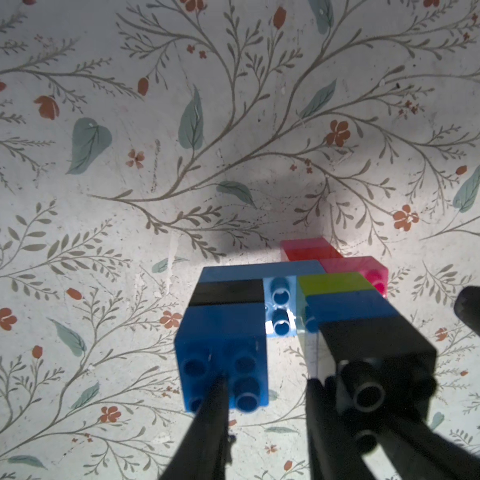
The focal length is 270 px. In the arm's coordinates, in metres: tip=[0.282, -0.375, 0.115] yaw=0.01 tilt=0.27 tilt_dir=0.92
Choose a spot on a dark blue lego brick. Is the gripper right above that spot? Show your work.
Dark blue lego brick: pixel (221, 332)
Spot straight below the gripper: (273, 392)
Error right in the image ≈ -0.017 m
Error up in the image ≈ 0.022 m
Image right, in the arm's axes = (cos(yaw), sin(yaw)) = (cos(0.01), sin(0.01)) = (1.000, 0.010)
Image up, in the arm's axes = (-sin(yaw), cos(yaw)) = (-0.010, 1.000)
Move = error right · image right + error up · image up = -0.017 · (1.000, 0.010) + 0.022 · (-0.010, 1.000) = (-0.017, 0.022) m
Goal = tip + move = (0.282, -0.375) + (-0.017, 0.022) = (0.265, -0.353) m
Distance to move = √((-0.017)² + 0.022²) = 0.028 m
Lined up (within 0.02 m)? 0.028 ≥ 0.02, so no
